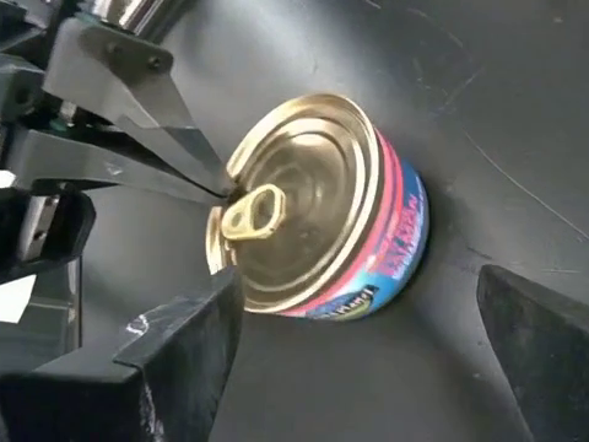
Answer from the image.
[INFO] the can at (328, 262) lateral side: left
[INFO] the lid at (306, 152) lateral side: left
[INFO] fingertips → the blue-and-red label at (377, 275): 1.1 in
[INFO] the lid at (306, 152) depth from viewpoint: 6.0 in
